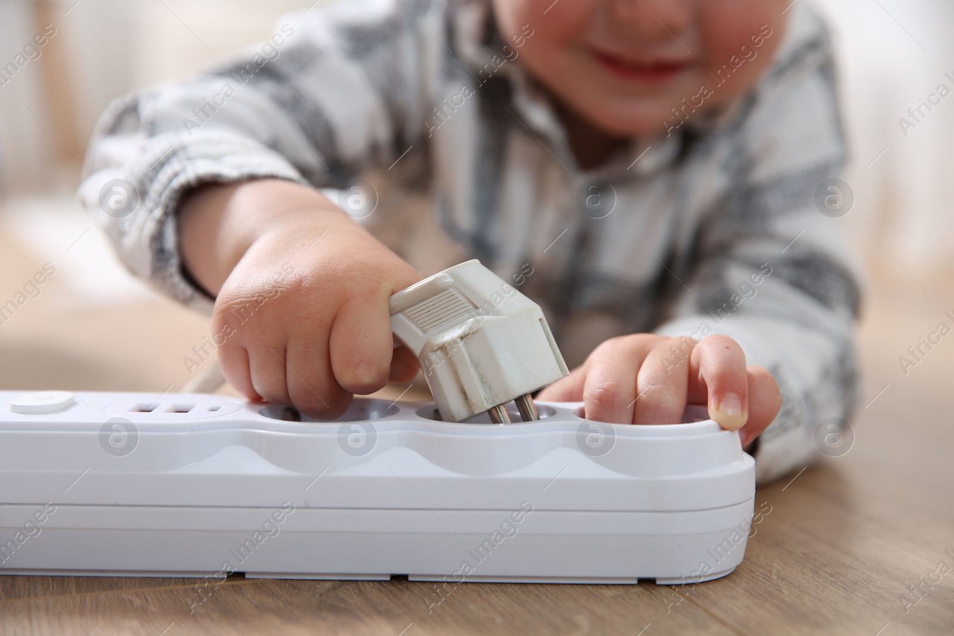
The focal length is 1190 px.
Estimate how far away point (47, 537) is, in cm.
36.3
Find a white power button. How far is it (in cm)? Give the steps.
Position in the image: (42, 402)
Endpoints: (9, 406), (76, 399)
Apparent size = √((76 − 9)² + (406 − 399)²) = 67 px
Actual size ≈ 2.1 cm
Distance = focal length × actual size / apparent size = 1190 × 2.1 / 67 = 37.3 cm
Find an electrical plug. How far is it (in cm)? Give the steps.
Position in the image: (476, 341)
Endpoints: (411, 286), (539, 418)
Apparent size = √((539 − 411)² + (418 − 286)²) = 184 px
Actual size ≈ 5.7 cm
Distance = focal length × actual size / apparent size = 1190 × 5.7 / 184 = 36.9 cm
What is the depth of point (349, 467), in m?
0.363
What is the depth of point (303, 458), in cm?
36.3
